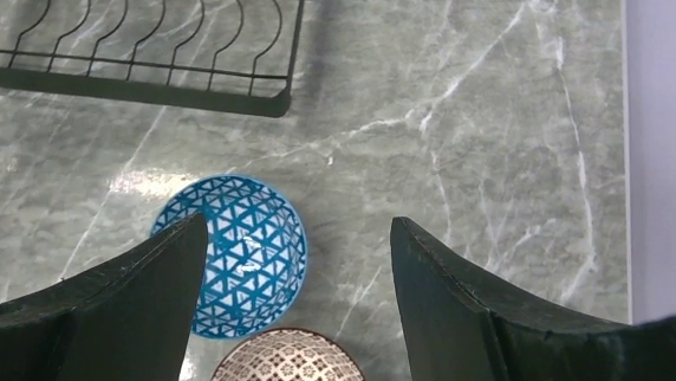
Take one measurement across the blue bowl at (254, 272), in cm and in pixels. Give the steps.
Physical size: about 11.7 cm
Opposite edges: (205, 179), (268, 327)
Size in the image = sqrt((268 - 205)^2 + (327 - 179)^2) = 161 px
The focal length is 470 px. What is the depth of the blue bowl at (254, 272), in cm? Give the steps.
Distance from the camera = focal length * physical size / size in the image = 470 * 11.7 / 161 = 34.2 cm
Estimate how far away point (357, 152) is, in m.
0.409
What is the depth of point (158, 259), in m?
0.106
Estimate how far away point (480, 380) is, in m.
0.068
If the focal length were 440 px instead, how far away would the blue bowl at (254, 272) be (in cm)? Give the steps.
Distance from the camera = focal length * physical size / size in the image = 440 * 11.7 / 161 = 32.0 cm
